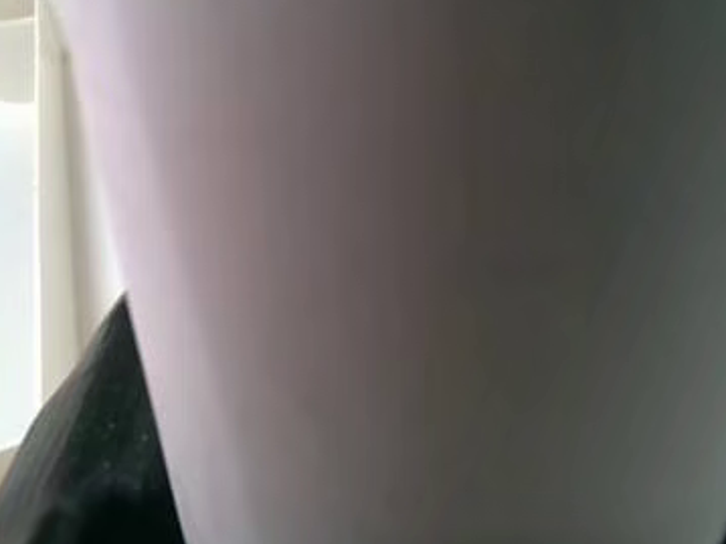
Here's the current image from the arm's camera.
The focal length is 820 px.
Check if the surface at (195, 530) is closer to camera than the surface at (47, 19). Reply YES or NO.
YES
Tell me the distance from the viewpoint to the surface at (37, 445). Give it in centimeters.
About 6.4 cm from the camera.
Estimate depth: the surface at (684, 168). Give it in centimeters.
Estimated at 4.7 cm.
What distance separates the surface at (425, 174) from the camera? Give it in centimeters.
Roughly 4.7 cm.
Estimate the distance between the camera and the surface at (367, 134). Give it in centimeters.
Roughly 4.6 cm.
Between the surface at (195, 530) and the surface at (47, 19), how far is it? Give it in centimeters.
Roughly 27.0 cm in a straight line.
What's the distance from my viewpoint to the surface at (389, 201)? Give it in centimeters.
It's about 4.8 cm away.
